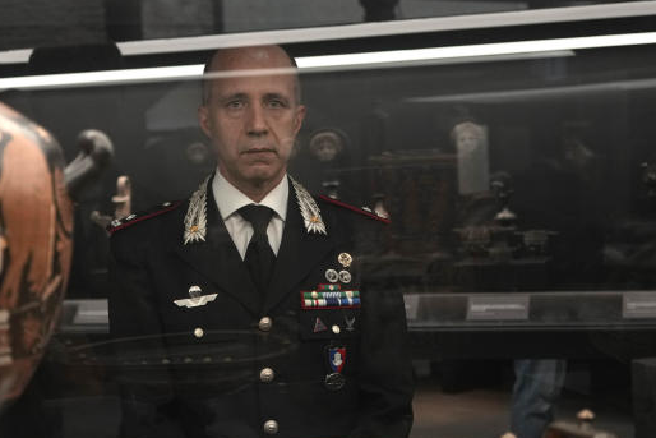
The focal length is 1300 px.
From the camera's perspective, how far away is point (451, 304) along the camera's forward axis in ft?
8.41

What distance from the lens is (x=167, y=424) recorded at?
8.04 feet

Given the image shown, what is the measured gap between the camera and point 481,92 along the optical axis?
2590 mm

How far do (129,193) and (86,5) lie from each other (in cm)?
35

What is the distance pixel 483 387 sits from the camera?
255 centimetres

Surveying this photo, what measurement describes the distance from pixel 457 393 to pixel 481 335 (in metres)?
0.13

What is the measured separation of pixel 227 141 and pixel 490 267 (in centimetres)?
58

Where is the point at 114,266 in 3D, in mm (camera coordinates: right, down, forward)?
(-396, 87, 2393)

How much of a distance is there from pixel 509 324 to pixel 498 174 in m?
0.30

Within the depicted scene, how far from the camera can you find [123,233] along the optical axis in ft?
7.90

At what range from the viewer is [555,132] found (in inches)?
103

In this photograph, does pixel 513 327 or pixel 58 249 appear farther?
pixel 513 327

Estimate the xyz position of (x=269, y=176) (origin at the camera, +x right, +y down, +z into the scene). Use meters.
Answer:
(-0.11, -0.08, 2.46)

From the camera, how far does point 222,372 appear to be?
2.45 meters

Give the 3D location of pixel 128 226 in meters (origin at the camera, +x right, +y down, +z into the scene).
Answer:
(-0.37, 0.01, 2.41)

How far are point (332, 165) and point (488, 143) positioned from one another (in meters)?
0.32

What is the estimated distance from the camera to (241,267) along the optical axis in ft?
8.05

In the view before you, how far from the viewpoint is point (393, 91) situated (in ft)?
8.34

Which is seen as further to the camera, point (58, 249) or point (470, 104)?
point (470, 104)

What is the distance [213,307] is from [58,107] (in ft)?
1.53

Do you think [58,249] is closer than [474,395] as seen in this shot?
Yes
